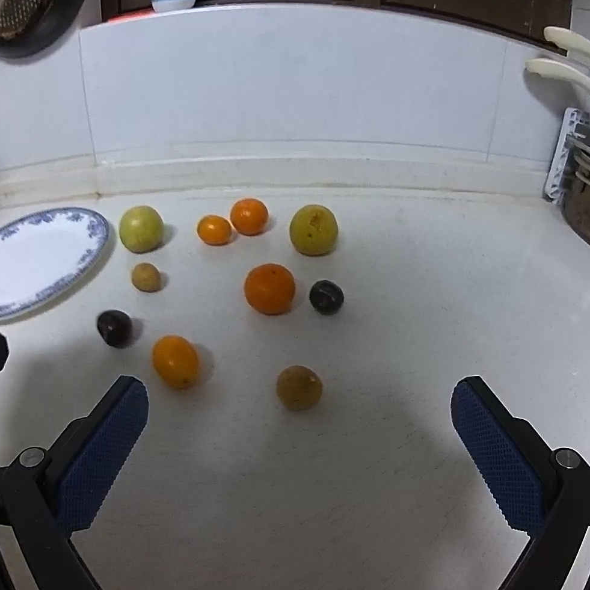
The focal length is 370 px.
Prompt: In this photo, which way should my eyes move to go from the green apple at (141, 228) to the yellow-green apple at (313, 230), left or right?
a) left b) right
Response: b) right

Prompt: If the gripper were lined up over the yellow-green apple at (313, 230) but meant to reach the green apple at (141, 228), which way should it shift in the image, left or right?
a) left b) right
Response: a) left

